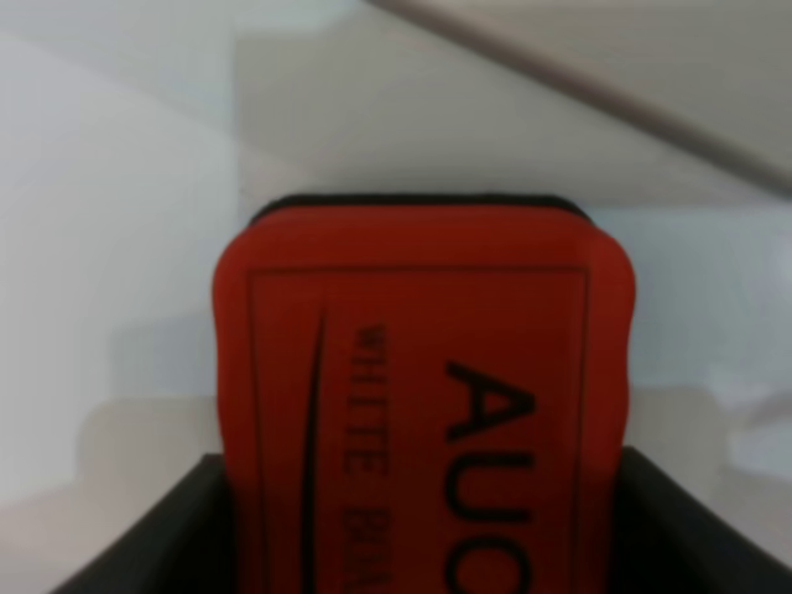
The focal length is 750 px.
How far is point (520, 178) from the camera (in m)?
0.114
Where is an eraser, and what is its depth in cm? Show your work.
Position in the image: (421, 396)
Edge pixels: (218, 395), (628, 395)
Span in pixels = 628 - 218 = 410 px
Actual span ≈ 5.8 cm
Depth = focal length * actual span / span in pixels = 750 * 5.8 / 410 = 10.6 cm
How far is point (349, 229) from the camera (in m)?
0.103
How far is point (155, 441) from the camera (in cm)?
12.7
